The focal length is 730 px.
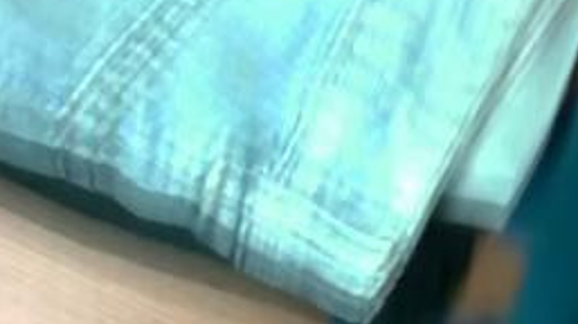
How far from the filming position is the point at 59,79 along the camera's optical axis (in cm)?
18.8

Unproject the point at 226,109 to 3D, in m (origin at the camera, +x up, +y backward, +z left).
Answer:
(0.013, -0.181, 0.014)

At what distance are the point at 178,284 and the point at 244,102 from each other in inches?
4.14

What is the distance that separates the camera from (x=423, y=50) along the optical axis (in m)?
0.17

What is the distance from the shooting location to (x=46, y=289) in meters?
0.27

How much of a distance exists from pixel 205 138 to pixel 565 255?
0.460 feet

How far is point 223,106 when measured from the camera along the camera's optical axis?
7.13 inches

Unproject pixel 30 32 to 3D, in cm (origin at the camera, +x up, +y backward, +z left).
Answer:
(3.1, -18.7, 6.1)

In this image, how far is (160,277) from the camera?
0.27 metres

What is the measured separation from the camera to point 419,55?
0.572 ft

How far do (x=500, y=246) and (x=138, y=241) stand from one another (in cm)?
12.5

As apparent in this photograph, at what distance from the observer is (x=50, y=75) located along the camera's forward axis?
7.41 inches

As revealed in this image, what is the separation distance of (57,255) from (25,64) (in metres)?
0.10

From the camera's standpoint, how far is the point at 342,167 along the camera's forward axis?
0.18 meters

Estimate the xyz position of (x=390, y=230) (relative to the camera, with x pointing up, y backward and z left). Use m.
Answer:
(-0.017, -0.182, -0.026)

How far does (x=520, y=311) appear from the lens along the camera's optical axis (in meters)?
0.25
